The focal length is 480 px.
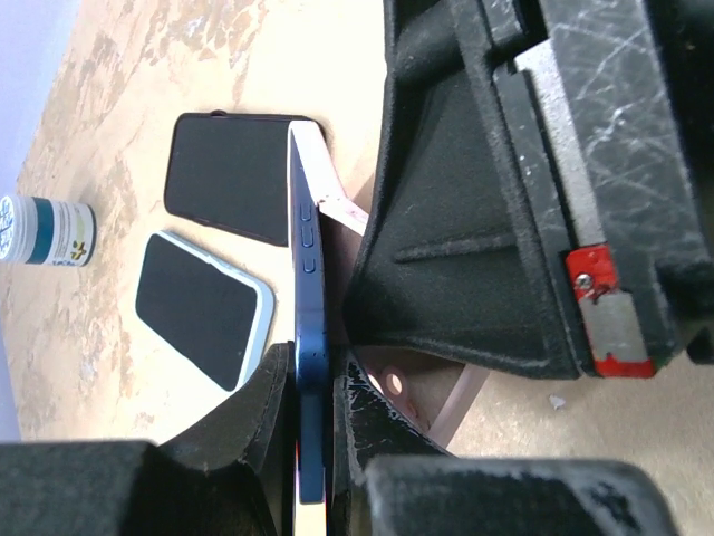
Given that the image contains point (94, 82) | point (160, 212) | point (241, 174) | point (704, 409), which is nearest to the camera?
point (704, 409)

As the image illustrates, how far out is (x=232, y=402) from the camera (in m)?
0.092

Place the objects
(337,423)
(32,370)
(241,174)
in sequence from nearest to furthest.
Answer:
(337,423) → (241,174) → (32,370)

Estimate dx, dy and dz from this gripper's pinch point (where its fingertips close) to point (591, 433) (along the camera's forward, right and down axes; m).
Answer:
(0.030, 0.098, 0.035)

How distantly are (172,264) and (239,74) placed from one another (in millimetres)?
142

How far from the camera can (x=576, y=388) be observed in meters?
0.182

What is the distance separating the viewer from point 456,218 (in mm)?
99

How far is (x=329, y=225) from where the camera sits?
147 millimetres

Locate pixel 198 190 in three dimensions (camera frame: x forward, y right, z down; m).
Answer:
(0.329, -0.110, -0.054)

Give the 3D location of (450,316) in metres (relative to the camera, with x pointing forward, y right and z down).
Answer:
(0.107, 0.020, 0.011)

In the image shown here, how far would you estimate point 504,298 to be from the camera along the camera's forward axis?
0.308ft

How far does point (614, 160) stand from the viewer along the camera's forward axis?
56 mm

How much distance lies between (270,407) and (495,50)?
7.2cm

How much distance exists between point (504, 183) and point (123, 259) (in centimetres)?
41.8

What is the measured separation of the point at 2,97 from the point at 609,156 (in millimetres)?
738

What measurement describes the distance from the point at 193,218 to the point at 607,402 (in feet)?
0.891

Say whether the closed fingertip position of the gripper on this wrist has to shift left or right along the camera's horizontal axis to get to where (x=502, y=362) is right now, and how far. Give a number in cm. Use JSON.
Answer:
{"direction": "right", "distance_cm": 3.8}

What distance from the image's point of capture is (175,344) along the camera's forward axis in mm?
336

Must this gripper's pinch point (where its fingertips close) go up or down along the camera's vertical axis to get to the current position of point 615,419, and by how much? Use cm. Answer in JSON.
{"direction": "down", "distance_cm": 2.8}

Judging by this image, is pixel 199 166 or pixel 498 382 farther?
pixel 199 166

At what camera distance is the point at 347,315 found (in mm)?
136

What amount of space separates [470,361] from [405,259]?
2.8cm

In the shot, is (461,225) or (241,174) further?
(241,174)

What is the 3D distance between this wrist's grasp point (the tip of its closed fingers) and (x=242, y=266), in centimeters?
17.8

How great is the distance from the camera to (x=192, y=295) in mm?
326

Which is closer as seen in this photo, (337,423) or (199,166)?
(337,423)

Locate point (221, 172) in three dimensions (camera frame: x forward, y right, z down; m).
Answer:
(0.312, -0.089, -0.062)
